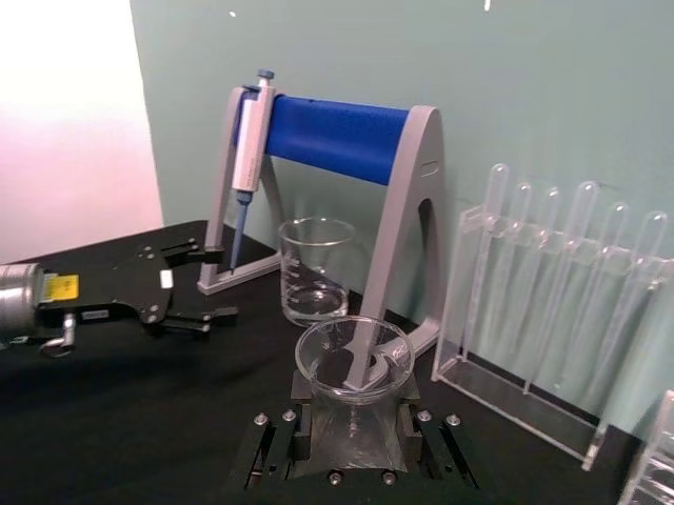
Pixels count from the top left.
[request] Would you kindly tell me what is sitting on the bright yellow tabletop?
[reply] The tabletop is black, not yellow; it holds lab equipment.
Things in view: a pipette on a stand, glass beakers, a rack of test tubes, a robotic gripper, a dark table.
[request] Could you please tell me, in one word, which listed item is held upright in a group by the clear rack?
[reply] Tubes
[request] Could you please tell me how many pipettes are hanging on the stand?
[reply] One pipette
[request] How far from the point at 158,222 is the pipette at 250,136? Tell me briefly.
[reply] The pipette at 250,136 and the point at 158,222 are 676 mm apart.
